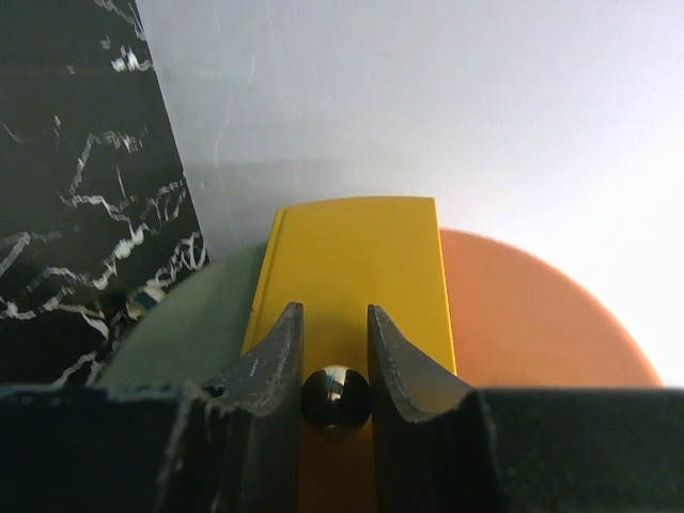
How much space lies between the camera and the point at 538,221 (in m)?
0.29

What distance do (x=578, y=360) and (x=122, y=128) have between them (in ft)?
0.85

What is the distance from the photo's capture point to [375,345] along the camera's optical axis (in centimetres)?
10.1

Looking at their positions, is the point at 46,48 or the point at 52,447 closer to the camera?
the point at 52,447

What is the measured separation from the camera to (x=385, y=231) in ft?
0.62

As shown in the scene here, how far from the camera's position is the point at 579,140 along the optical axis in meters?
0.26

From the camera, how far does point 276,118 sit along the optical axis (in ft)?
0.93

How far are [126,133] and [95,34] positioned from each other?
0.05 metres

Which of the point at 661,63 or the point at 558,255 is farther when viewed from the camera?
the point at 558,255

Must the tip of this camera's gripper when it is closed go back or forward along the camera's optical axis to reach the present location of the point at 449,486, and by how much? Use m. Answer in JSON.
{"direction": "back", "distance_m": 0.114}

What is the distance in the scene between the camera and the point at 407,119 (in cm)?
27.3

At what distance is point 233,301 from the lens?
18.9 cm

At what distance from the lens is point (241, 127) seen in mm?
290

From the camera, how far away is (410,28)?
0.25 meters

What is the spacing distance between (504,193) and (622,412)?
27.5cm

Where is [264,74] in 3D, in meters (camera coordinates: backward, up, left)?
(-0.272, 0.122, 0.053)

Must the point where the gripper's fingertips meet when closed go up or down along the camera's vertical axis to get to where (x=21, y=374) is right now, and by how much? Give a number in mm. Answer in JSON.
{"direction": "down", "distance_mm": 28}

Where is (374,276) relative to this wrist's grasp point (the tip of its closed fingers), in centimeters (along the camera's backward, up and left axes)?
(-2.0, 1.3, -1.3)

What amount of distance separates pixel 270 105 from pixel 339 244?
0.472 feet

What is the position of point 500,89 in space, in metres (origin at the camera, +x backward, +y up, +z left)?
(-0.257, 0.106, -0.096)

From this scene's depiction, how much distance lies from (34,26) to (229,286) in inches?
5.79

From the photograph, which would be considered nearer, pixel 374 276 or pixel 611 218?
pixel 374 276

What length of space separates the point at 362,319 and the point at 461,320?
39mm

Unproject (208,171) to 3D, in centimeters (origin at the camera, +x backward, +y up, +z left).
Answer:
(-30.8, 6.6, 10.1)

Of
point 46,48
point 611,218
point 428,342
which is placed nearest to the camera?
point 428,342

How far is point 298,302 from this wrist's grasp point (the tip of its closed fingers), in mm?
17

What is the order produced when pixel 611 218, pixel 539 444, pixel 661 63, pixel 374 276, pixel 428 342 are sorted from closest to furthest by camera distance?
1. pixel 539 444
2. pixel 428 342
3. pixel 374 276
4. pixel 661 63
5. pixel 611 218
